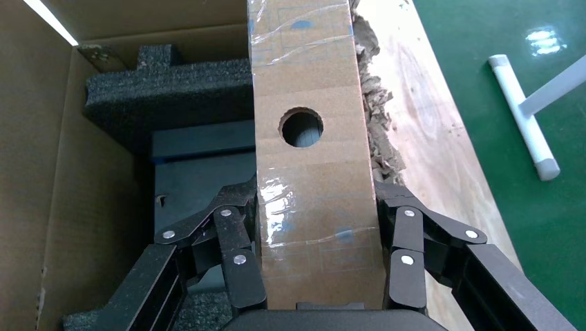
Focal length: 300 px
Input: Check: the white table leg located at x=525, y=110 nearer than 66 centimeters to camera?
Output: Nope
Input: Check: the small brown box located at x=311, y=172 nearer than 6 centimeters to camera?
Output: Nope
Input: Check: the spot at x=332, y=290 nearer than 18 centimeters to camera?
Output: Yep
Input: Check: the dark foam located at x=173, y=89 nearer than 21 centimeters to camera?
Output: Nope
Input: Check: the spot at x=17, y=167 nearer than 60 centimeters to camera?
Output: Yep
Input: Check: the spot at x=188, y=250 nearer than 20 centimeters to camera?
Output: Yep
